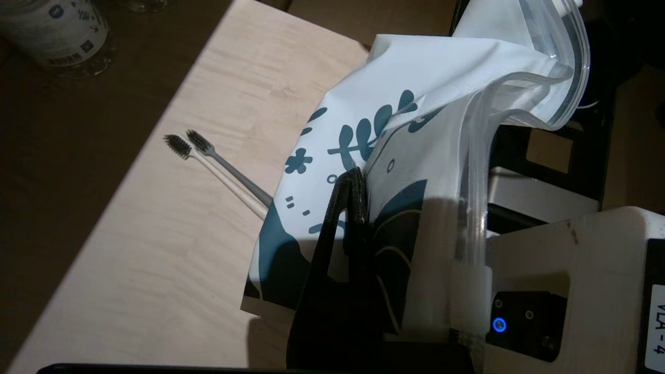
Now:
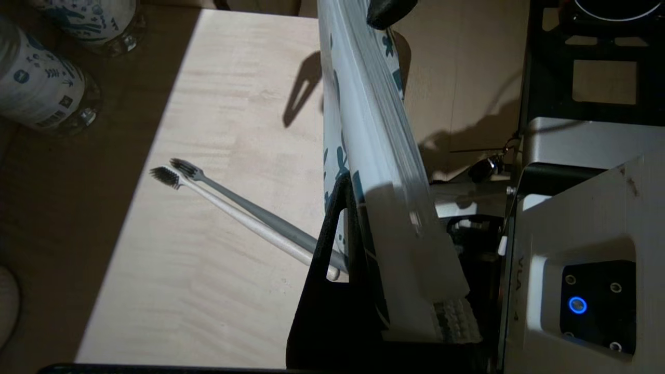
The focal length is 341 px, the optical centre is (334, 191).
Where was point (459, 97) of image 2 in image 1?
hidden
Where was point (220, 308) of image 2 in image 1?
[212, 280]
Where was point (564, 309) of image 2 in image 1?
[491, 326]
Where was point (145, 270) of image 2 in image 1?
[139, 231]
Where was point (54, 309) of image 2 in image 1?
[27, 255]
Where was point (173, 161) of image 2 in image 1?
[190, 132]
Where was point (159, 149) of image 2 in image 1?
[171, 117]
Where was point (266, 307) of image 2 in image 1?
hidden
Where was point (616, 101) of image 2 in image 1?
[555, 168]
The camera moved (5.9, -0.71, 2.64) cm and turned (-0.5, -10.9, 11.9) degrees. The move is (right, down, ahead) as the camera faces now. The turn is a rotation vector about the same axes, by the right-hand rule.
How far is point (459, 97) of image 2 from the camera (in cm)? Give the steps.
Match in image 1: hidden, so can't triangulate
Estimated depth: about 105.8 cm
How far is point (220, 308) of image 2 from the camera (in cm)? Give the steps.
Match in image 1: (212, 280)
Lens distortion: small
With the camera's turn undone = (212, 280) rotated by (0.5, 10.9, -11.9) degrees = (300, 289)
Parallax in x = 300 - 220 = 80 px
Pixels from centre = 300 - 334 = -34 px
Depth = (focal length * move right - pixels from centre * move ahead) / parallax = (341 * 5.9 - (-34) * 2.64) / 80 = (2011.9 - (-89.76)) / 80 = 2101.66 / 80 = 26.3 cm
